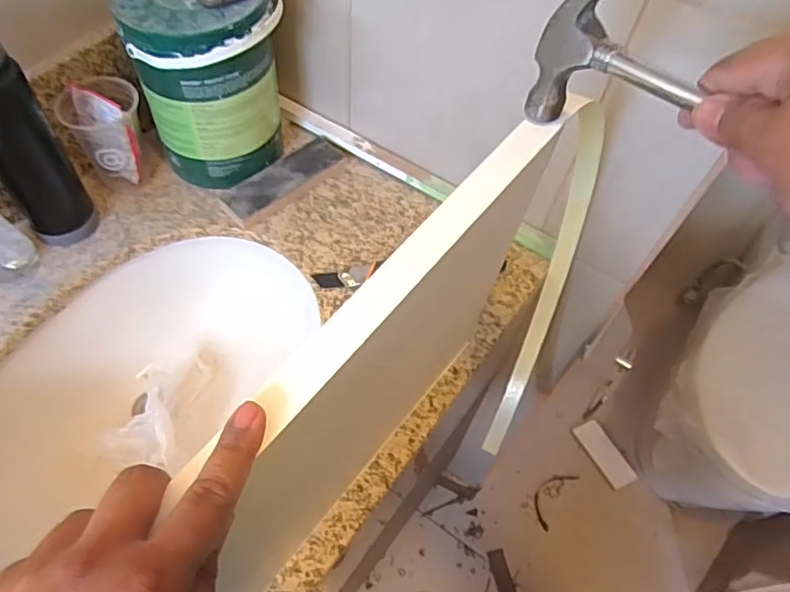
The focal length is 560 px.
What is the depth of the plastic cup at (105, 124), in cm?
72.1
